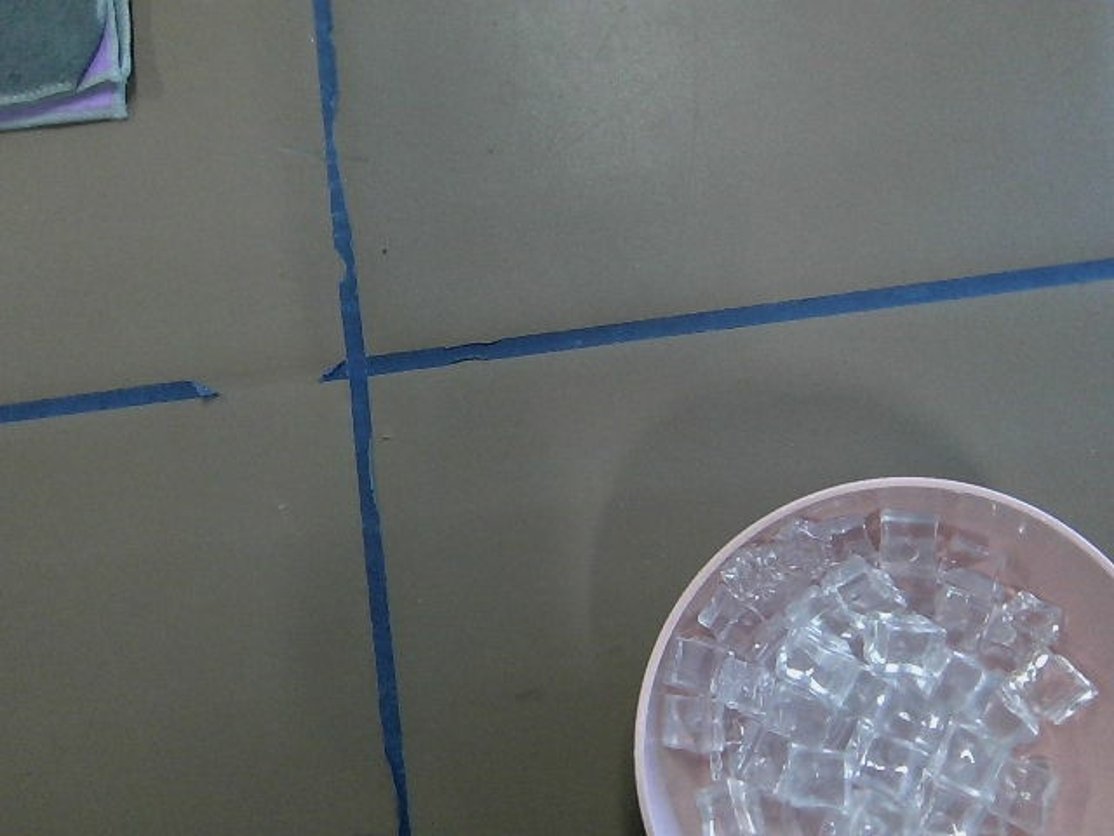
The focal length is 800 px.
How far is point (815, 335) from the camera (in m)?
0.40
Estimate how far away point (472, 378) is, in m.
0.41
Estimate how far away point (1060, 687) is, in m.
0.33
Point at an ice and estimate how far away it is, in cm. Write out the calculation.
Pixel: (1053, 688)
Endpoints: (1031, 709), (1073, 667)
Apparent span = sqrt((1073 - 1031)^2 + (709 - 667)^2) = 59 px
Physical span: about 2.5 cm
Distance = focal length * physical span / apparent span = 800 * 2.5 / 59 = 33.9 cm
